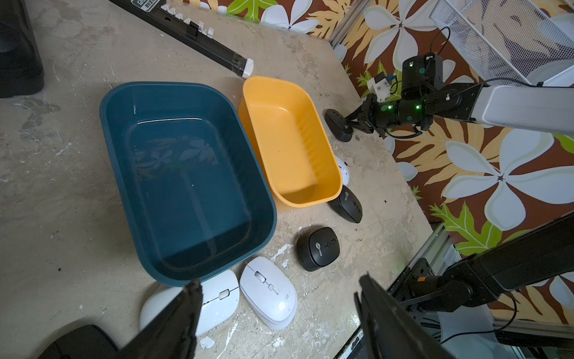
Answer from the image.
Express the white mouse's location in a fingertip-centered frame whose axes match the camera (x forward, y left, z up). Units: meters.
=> (0.181, 0.023, -0.099)
